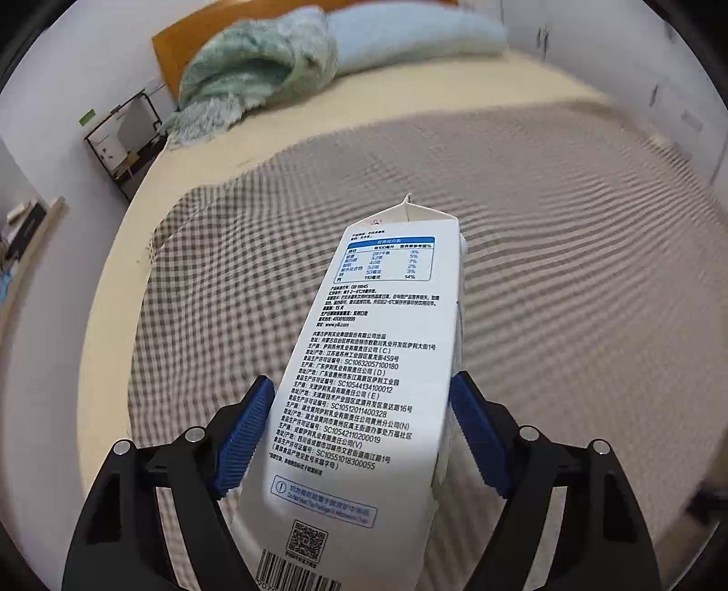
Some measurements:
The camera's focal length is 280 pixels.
the green blanket at [245, 77] depth value:
51.6 cm
more distant: the bed at [523, 191] or the spot at [494, 333]:
the bed at [523, 191]
the spot at [138, 239] distance from the bed at [523, 191]:
68.9 cm
lens-to-spot at [324, 183] distance:
37.6 cm
lens-to-spot at [523, 372] distance:
20.5 cm
the green blanket at [245, 77] → the spot at [324, 183] length:
52.5 cm
estimated 3D distance, the spot at [261, 194] to the spot at [523, 372]:
40.2 cm
